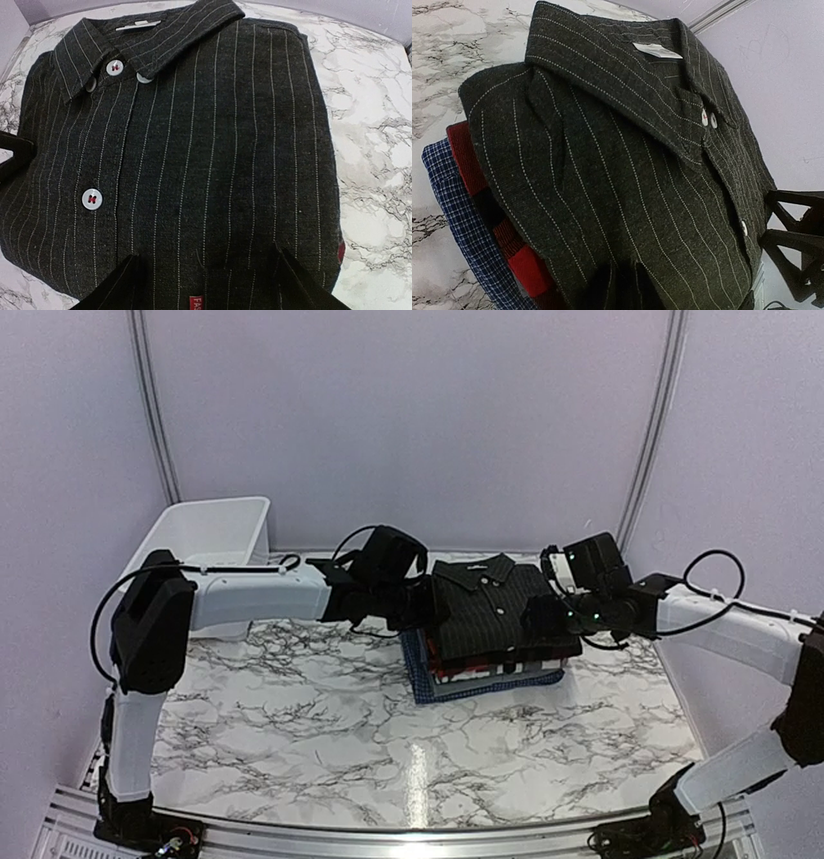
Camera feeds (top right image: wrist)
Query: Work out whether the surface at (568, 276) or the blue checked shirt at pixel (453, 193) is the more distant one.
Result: Out of the surface at (568, 276) and the blue checked shirt at pixel (453, 193), the one further from the camera is the blue checked shirt at pixel (453, 193).
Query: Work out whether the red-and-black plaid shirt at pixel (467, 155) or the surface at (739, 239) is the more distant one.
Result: Out of the red-and-black plaid shirt at pixel (467, 155) and the surface at (739, 239), the one further from the camera is the surface at (739, 239).
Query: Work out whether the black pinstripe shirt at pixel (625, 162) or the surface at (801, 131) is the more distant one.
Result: Out of the black pinstripe shirt at pixel (625, 162) and the surface at (801, 131), the one further from the camera is the surface at (801, 131).
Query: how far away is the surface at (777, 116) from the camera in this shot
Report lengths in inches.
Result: The camera sees the surface at (777, 116) at a depth of 17.2 in.
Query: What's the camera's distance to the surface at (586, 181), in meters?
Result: In camera coordinates, the surface at (586, 181) has a depth of 0.079 m.
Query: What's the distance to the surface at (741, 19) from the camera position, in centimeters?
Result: From the viewpoint of this photo, the surface at (741, 19) is 44.1 cm away.
